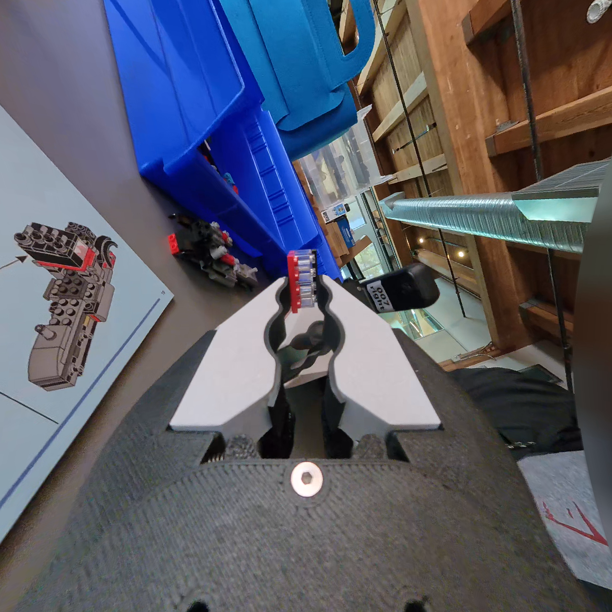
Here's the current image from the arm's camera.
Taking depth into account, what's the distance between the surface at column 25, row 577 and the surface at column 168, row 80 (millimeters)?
About 280 millimetres.
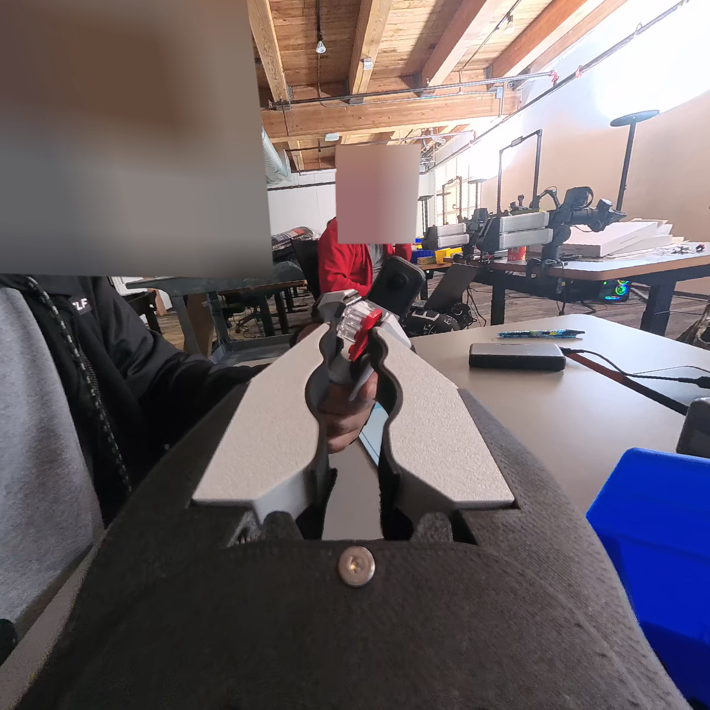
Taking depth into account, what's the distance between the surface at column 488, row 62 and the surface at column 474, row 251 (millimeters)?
About 5050 millimetres.
